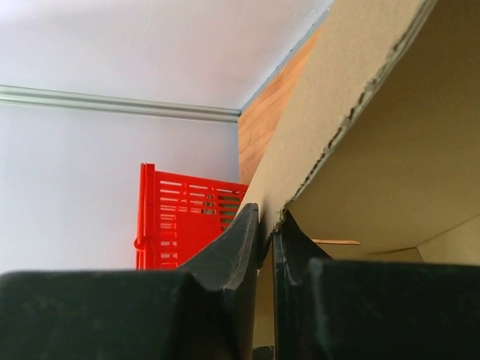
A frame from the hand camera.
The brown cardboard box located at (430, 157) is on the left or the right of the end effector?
Right.
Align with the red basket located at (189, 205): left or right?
Left.
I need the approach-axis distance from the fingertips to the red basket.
Approx. 235 millimeters.
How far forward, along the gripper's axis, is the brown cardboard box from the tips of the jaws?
Approx. 39 millimeters.
